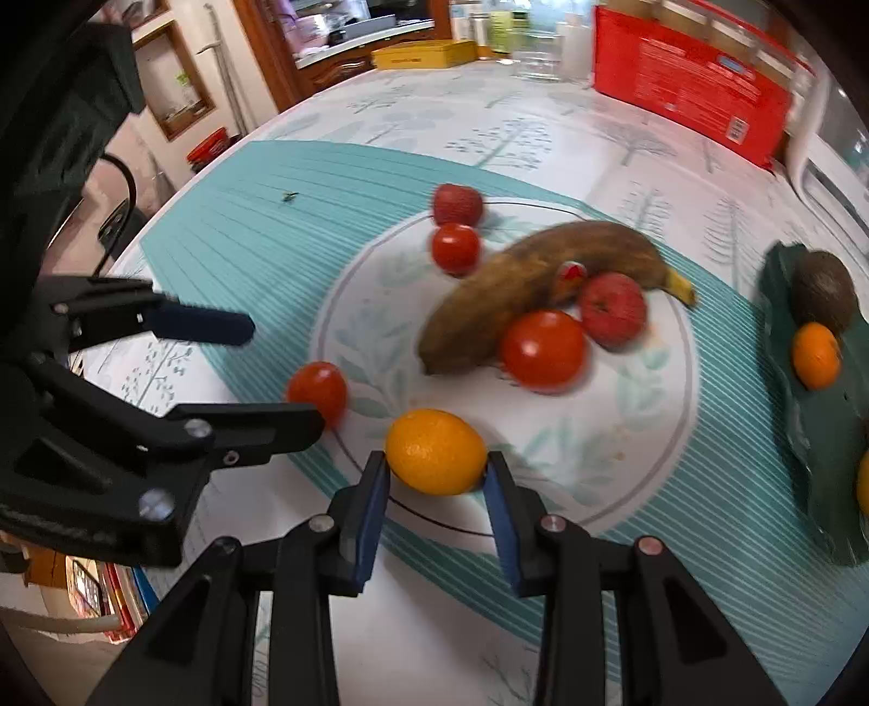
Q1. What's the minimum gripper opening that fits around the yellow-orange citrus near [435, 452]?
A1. ~0.036 meters

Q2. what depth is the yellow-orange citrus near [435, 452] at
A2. ~0.106 meters

